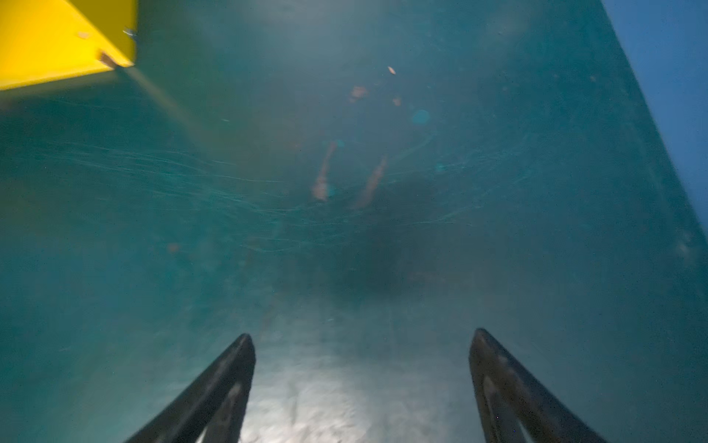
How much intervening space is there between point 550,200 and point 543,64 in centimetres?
14.6

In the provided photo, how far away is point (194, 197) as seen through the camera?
0.23 meters

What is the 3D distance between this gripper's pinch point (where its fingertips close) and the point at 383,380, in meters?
0.12

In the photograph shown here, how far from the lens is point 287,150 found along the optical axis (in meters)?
0.24

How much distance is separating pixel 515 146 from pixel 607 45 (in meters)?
0.17

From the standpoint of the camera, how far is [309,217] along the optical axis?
0.22m

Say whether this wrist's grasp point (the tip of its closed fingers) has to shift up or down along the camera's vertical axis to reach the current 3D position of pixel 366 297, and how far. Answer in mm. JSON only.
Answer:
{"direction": "down", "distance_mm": 21}

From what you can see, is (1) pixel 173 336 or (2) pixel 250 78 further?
(2) pixel 250 78

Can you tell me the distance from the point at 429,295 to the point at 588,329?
0.421 feet

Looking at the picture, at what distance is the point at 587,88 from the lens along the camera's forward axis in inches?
10.30

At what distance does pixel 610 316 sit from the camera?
0.20 metres

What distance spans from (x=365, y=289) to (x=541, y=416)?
0.498ft

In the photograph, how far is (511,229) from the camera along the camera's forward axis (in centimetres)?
22.1

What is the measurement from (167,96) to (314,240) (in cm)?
20.9

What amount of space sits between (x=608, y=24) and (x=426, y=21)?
0.21 m

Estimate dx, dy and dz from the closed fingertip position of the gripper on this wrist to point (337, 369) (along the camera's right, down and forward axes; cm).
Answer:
(-1.3, 6.8, 9.6)

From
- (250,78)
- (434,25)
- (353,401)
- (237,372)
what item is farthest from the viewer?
(434,25)

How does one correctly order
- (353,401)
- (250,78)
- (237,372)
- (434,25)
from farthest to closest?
(434,25), (250,78), (353,401), (237,372)

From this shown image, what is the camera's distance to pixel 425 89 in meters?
0.26

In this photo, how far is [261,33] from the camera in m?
0.28

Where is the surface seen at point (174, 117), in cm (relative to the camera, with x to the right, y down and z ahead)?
(-18.2, -8.2, 24.8)

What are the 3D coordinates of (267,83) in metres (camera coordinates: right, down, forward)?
(-0.093, -0.119, 0.260)

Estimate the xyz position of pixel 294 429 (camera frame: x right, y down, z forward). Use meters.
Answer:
(-0.045, 0.153, 0.180)

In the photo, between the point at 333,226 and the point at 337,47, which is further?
the point at 337,47

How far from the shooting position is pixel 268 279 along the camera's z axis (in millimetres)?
208

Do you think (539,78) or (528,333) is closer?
(528,333)

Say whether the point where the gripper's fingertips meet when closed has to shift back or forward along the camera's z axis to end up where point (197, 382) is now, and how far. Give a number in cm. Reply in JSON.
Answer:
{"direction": "back", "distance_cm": 2.6}
